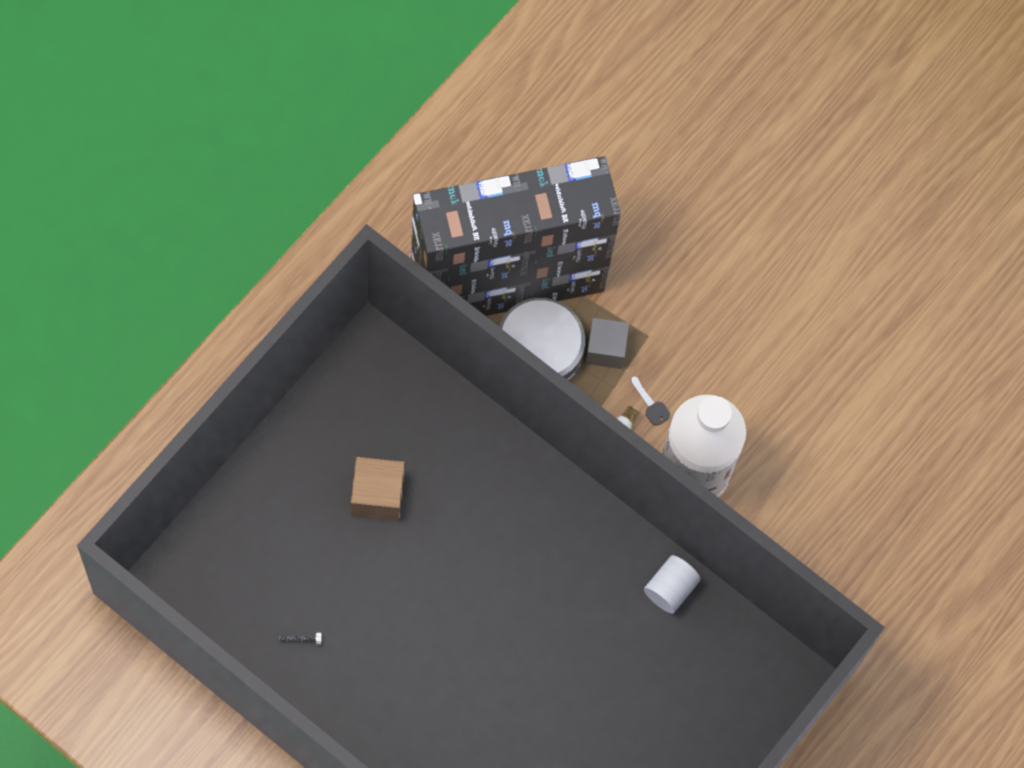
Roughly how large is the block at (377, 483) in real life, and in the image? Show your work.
Physical size ≈ 5.7 cm
Edge pixels: (374, 518), (380, 459)
Size in the image = sqrt((380 - 374)^2 + (518 - 459)^2) = 59 px
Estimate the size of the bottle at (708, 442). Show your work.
Physical size ≈ 6.8 cm
Edge pixels: (670, 428), (739, 454)
Size in the image = sqrt((739 - 670)^2 + (454 - 428)^2) = 74 px
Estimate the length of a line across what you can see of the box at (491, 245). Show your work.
Physical size ≈ 19.4 cm
Edge pixels: (415, 261), (618, 221)
Size in the image = sqrt((618 - 415)^2 + (261 - 221)^2) = 207 px
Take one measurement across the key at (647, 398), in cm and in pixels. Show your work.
Physical size ≈ 5.3 cm
Edge pixels: (633, 377), (663, 422)
Size in the image = sqrt((663 - 633)^2 + (422 - 377)^2) = 54 px
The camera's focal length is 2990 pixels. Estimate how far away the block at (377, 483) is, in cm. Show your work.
Depth = focal length * physical size / size in the image = 2990 * 5.7 / 59 = 288.9 cm
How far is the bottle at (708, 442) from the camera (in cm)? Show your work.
Depth = focal length * physical size / size in the image = 2990 * 6.8 / 74 = 274.8 cm
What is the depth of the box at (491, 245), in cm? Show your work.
Depth = focal length * physical size / size in the image = 2990 * 19.4 / 207 = 280.2 cm
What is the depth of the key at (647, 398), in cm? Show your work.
Depth = focal length * physical size / size in the image = 2990 * 5.3 / 54 = 293.5 cm
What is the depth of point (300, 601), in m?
2.809
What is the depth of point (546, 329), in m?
2.871
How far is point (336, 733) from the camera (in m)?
2.770
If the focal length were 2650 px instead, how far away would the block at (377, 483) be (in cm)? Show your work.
Depth = focal length * physical size / size in the image = 2650 * 5.7 / 59 = 256.0 cm
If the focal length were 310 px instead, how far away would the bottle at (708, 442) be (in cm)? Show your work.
Depth = focal length * physical size / size in the image = 310 * 6.8 / 74 = 28.5 cm
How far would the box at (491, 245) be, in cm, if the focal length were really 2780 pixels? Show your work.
Depth = focal length * physical size / size in the image = 2780 * 19.4 / 207 = 260.5 cm
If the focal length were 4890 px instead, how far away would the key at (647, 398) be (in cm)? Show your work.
Depth = focal length * physical size / size in the image = 4890 * 5.3 / 54 = 479.9 cm
